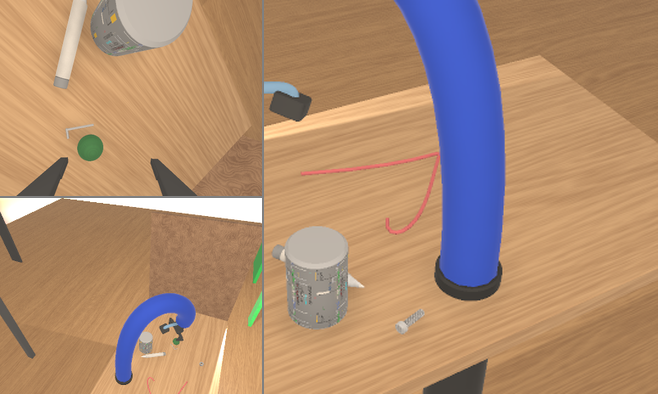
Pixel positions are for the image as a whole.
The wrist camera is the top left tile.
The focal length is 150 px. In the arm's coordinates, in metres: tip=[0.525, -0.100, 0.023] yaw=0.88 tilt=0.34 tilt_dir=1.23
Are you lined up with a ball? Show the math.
Ball: pixel (90, 148)
Going straight down, the gripper lands at: (88, 121)
Error right in the image ≈ -0.004 m
Error up in the image ≈ -0.027 m
Image right, in the arm's axes = (cos(yaw), sin(yaw)) = (cos(0.88), sin(0.88)) = (0.637, 0.771)
Image up, in the arm's axes = (-sin(yaw), cos(yaw)) = (-0.771, 0.637)
Move = error right · image right + error up · image up = -0.004 · (0.637, 0.771) + (-0.027) · (-0.771, 0.637) = (0.018, -0.020) m
New position = tip + move = (0.525, -0.100) + (0.018, -0.020) = (0.543, -0.120) m
Distance to move = √(0.018² + (-0.020)²) = 0.027 m
Lined up (within 0.02 m)? 0.027 ≥ 0.02, so no
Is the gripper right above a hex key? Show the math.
Hex key: pixel (76, 128)
Going straight down, the gripper lands at: (88, 121)
Error right in the image ≈ -0.020 m
Error up in the image ≈ -0.009 m
Image right, in the arm's axes = (cos(yaw), sin(yaw)) = (cos(0.88), sin(0.88)) = (0.637, 0.771)
Image up, in the arm's axes = (-sin(yaw), cos(yaw)) = (-0.771, 0.637)
Move = error right · image right + error up · image up = -0.020 · (0.637, 0.771) + (-0.009) · (-0.771, 0.637) = (-0.006, -0.021) m
New position = tip + move = (0.525, -0.100) + (-0.006, -0.021) = (0.519, -0.121) m
Distance to move = √((-0.006)² + (-0.021)²) = 0.022 m
Lined up (within 0.02 m)? 0.022 ≥ 0.02, so no
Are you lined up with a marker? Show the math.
Marker: pixel (71, 39)
Going straight down, the gripper lands at: (88, 121)
Error right in the image ≈ -0.024 m
Error up in the image ≈ 0.118 m
Image right, in the arm's axes = (cos(yaw), sin(yaw)) = (cos(0.88), sin(0.88)) = (0.637, 0.771)
Image up, in the arm's axes = (-sin(yaw), cos(yaw)) = (-0.771, 0.637)
Move = error right · image right + error up · image up = -0.024 · (0.637, 0.771) + 0.118 · (-0.771, 0.637) = (-0.106, 0.057) m
New position = tip + move = (0.525, -0.100) + (-0.106, 0.057) = (0.419, -0.043) m
Distance to move = √((-0.106)² + 0.057²) = 0.120 m
Lined up (within 0.02 m)? 0.120 ≥ 0.02, so no
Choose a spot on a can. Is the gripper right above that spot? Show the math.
Can: pixel (141, 13)
Going straight down, the gripper lands at: (88, 121)
Error right in the image ≈ 0.025 m
Error up in the image ≈ 0.126 m
Image right, in the arm's axes = (cos(yaw), sin(yaw)) = (cos(0.88), sin(0.88)) = (0.637, 0.771)
Image up, in the arm's axes = (-sin(yaw), cos(yaw)) = (-0.771, 0.637)
Move = error right · image right + error up · image up = 0.025 · (0.637, 0.771) + 0.126 · (-0.771, 0.637) = (-0.081, 0.100) m
New position = tip + move = (0.525, -0.100) + (-0.081, 0.100) = (0.444, 0.000) m
Distance to move = √((-0.081)² + 0.100²) = 0.129 m
Lined up (within 0.02 m)? 0.129 ≥ 0.02, so no
